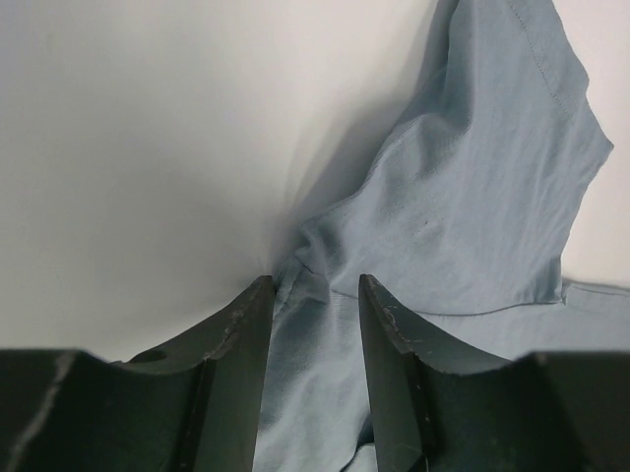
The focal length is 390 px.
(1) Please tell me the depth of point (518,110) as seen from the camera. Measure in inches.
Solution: 7.9 in
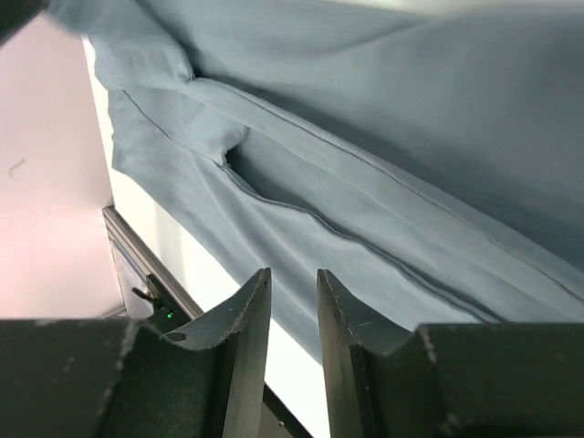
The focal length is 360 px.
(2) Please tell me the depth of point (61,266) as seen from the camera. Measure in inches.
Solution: 27.7 in
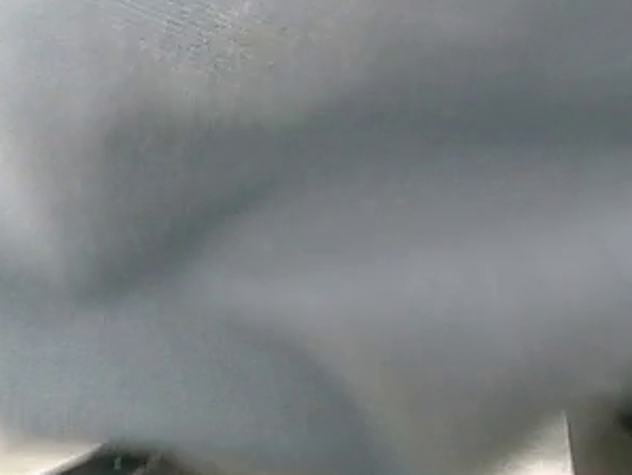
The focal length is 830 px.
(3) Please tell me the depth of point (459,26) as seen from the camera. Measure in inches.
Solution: 4.9 in
